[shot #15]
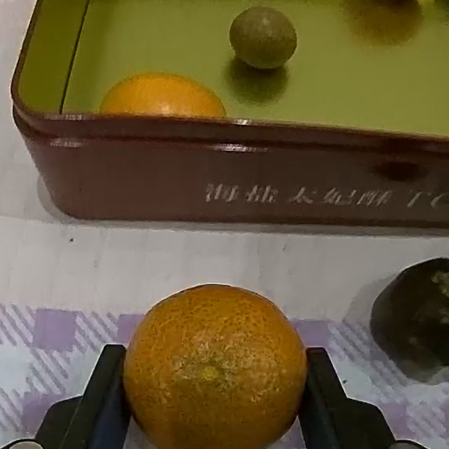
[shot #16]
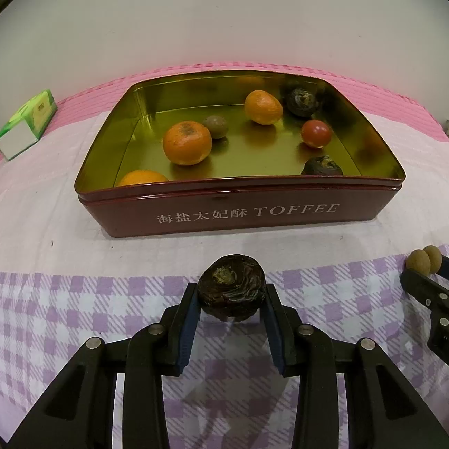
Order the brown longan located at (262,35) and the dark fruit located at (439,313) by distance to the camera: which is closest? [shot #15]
The dark fruit
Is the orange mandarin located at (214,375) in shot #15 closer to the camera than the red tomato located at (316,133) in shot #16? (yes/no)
Yes
